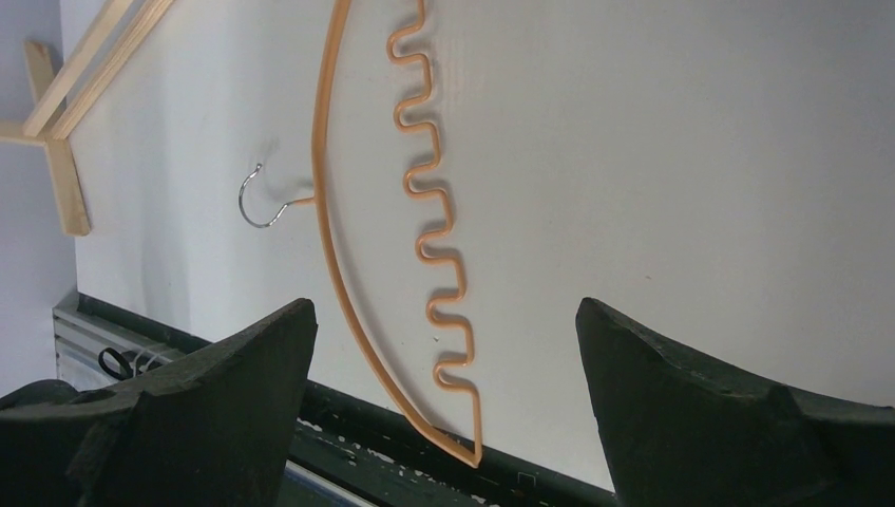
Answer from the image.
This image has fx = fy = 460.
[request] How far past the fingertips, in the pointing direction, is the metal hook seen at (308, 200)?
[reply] about 19.4 centimeters
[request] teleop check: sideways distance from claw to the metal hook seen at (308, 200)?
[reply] left 11.8 centimeters
